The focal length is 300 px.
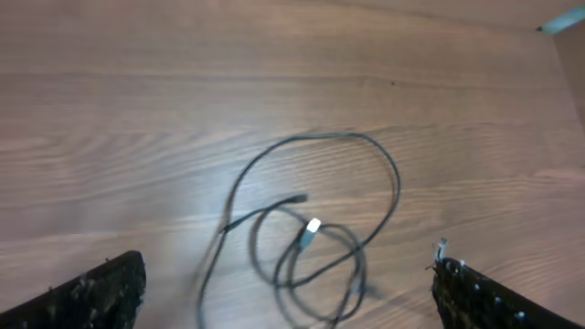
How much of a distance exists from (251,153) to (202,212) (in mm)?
111

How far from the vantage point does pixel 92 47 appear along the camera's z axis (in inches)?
16.15

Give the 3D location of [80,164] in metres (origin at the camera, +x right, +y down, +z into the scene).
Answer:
(-0.270, 0.000, 0.374)

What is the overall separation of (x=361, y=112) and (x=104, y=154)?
0.408 metres

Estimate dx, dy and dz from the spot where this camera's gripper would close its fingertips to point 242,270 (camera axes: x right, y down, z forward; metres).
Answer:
(-0.069, 0.113, 0.315)

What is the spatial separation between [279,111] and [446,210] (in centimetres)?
36.1

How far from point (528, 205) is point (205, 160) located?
671 millimetres

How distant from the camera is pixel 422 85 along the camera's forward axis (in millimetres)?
604

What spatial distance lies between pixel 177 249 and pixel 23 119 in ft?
0.820

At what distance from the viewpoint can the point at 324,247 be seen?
45.7 centimetres

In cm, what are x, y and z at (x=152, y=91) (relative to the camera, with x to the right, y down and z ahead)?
(-20.2, -10.5, 42.4)

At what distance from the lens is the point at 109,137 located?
39.2 cm

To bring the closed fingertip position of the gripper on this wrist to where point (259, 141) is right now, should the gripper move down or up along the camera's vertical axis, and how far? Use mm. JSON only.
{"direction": "up", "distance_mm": 71}

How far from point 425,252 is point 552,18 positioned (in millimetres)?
729

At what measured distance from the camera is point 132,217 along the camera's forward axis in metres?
0.379

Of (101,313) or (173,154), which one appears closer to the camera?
(101,313)

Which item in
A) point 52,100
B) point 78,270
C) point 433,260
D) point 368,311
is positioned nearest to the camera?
point 78,270

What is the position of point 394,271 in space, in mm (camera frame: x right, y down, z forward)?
(167, 176, 488)

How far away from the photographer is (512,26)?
75.7 cm

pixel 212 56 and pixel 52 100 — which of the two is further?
pixel 212 56

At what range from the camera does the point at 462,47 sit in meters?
0.675

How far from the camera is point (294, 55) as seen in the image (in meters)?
0.518

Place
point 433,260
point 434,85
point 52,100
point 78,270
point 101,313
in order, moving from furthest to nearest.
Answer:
1. point 434,85
2. point 433,260
3. point 52,100
4. point 78,270
5. point 101,313

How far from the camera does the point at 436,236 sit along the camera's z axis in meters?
0.532

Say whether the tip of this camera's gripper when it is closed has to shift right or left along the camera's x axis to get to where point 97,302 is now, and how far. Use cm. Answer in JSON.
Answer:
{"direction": "left", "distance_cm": 4.8}

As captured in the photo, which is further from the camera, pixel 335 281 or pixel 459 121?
pixel 459 121

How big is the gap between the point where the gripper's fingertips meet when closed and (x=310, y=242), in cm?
34.9
